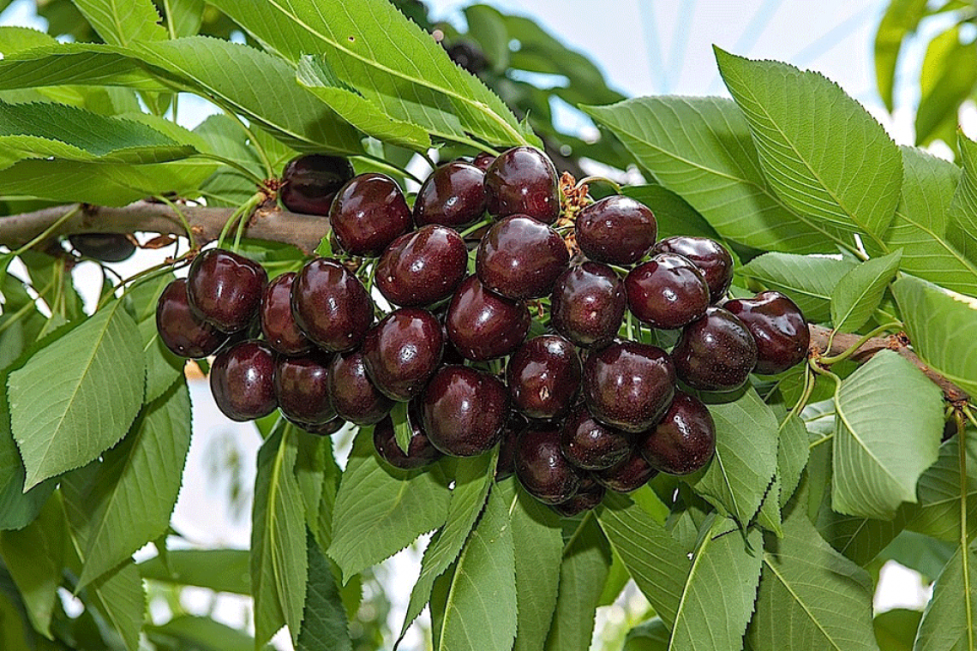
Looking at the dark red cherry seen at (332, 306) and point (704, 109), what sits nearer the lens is the dark red cherry seen at (332, 306).
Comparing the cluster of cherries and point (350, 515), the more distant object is point (350, 515).
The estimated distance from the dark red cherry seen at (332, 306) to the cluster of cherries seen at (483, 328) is 4.4 cm.
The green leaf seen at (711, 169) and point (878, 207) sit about 6.7 cm from each other.
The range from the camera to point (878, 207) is 45.8 cm.
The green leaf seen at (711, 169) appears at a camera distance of 50.6 cm.
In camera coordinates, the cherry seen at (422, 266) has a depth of 41.5 cm.
